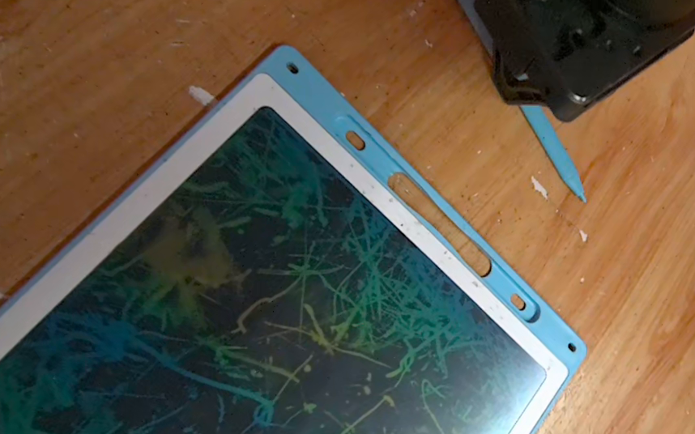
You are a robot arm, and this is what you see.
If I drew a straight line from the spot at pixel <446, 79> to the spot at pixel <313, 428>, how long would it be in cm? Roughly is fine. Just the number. 16
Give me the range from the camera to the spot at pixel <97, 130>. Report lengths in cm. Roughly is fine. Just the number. 24
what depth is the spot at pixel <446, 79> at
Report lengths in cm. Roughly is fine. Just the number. 27
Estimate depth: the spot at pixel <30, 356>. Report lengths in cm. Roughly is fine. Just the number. 22
